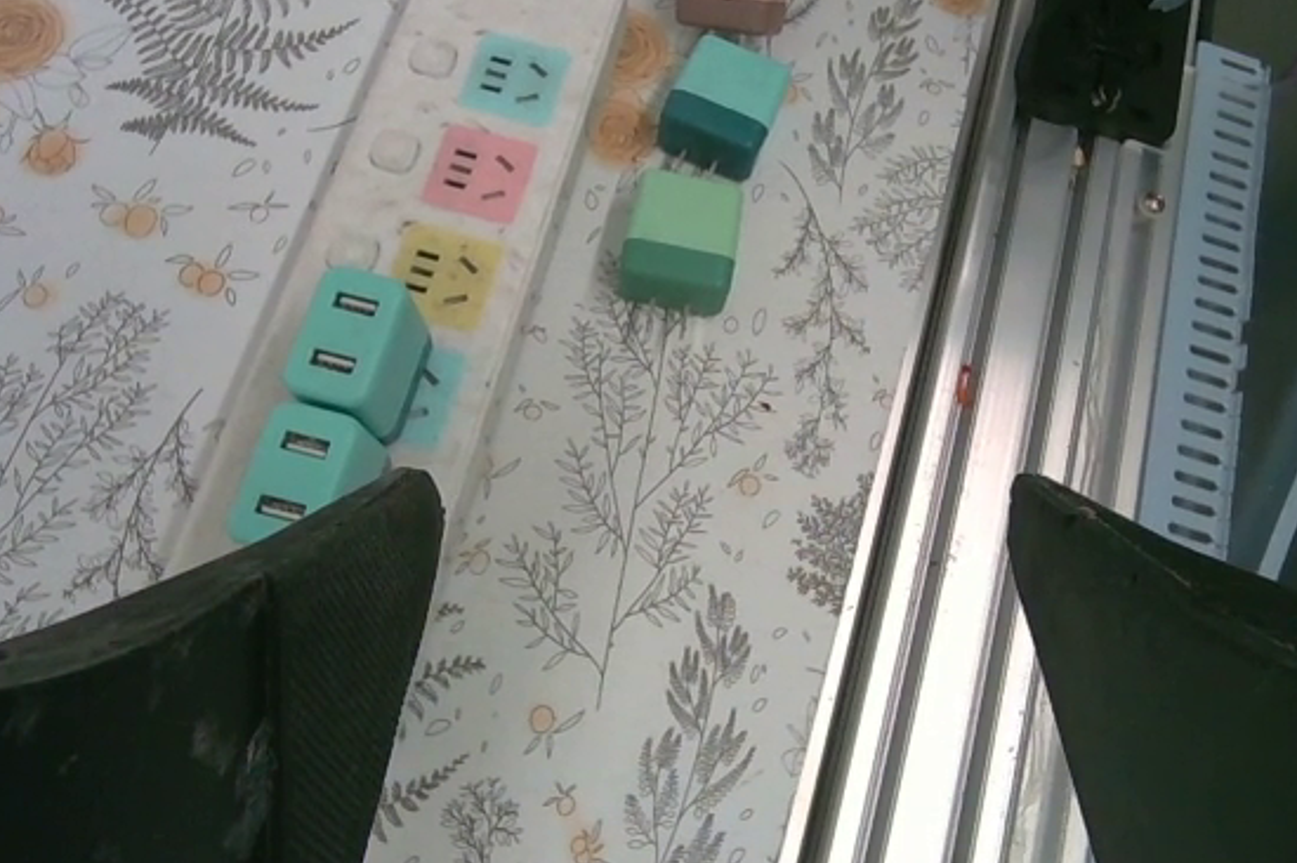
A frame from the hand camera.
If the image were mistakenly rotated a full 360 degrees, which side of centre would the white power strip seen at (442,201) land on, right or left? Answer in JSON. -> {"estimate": "left"}
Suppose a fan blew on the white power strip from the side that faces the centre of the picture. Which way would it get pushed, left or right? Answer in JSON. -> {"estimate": "left"}
